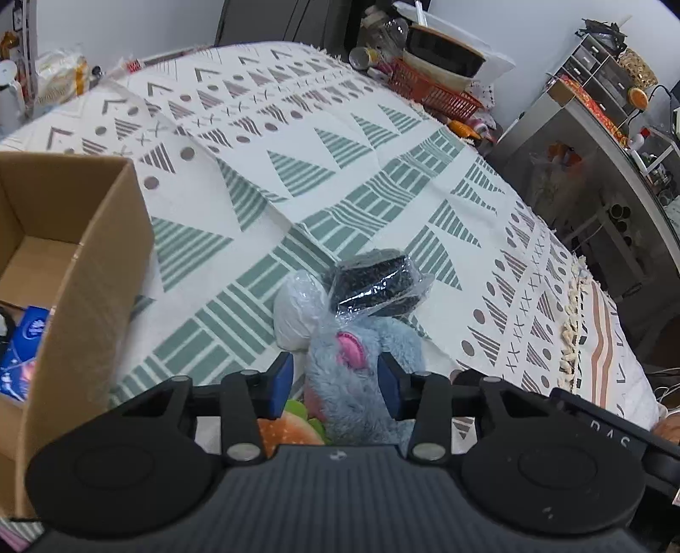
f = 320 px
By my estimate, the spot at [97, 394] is one hundred twenty-six millimetres from the camera.
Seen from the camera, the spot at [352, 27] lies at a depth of five hundred sixty millimetres.
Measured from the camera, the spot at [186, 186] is two hundred fifty-four millimetres away.
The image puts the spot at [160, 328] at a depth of one hundred ninety-two millimetres.
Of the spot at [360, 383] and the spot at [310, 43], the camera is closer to the spot at [360, 383].
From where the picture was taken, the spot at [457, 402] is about eighty-nine millimetres away.
